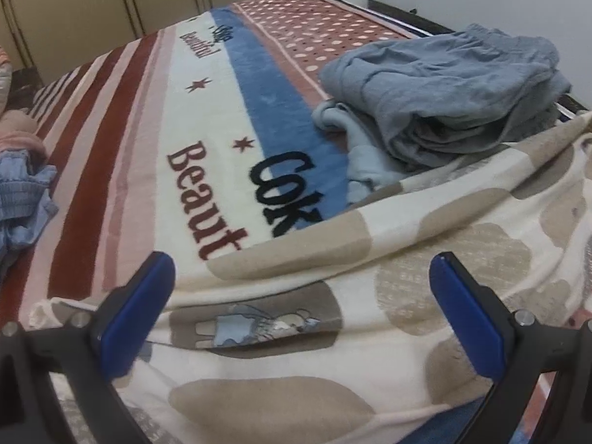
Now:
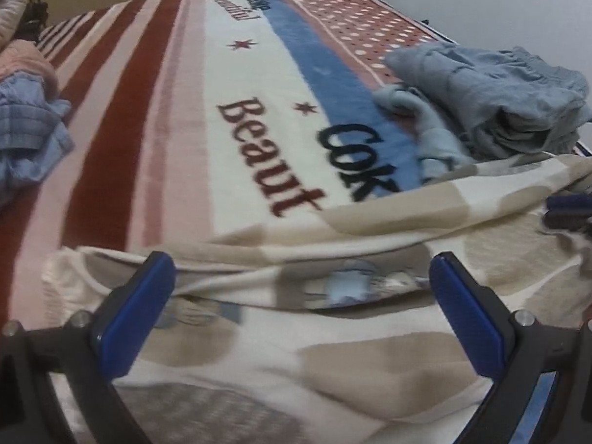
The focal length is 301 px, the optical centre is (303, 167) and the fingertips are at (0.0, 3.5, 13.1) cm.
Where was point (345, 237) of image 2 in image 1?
[233, 282]
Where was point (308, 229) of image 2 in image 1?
[199, 277]
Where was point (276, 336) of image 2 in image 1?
[176, 369]
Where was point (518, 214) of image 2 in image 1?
[455, 229]
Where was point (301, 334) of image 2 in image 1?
[195, 369]
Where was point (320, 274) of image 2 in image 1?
[207, 318]
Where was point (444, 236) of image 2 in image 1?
[347, 272]
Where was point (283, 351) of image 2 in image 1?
[180, 382]
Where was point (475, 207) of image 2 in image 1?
[381, 237]
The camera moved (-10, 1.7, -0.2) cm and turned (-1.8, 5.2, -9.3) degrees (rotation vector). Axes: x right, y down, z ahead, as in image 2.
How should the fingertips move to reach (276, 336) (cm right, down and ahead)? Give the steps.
Same point in image 1: (176, 369)
Lens distortion: too large to triangulate
Depth by eye: about 14.6 cm
Right of the camera: about -1.5 cm
Down from the camera: about 9.3 cm
From the fingertips = (right, down, depth) - fingertips = (-1.5, 9.3, 14.6) - (0.0, 3.5, 13.1) = (-1.5, 5.8, 1.5) cm
Between the fingers? no
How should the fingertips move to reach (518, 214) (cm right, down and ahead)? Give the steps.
Same point in image 1: (455, 229)
Lens distortion: too large to triangulate
Depth by eye: about 21.5 cm
Right of the camera: about 19.1 cm
Down from the camera: about 4.2 cm
From the fingertips = (right, down, depth) - fingertips = (19.1, 4.2, 21.5) - (0.0, 3.5, 13.1) = (19.1, 0.7, 8.4) cm
Between the fingers? no
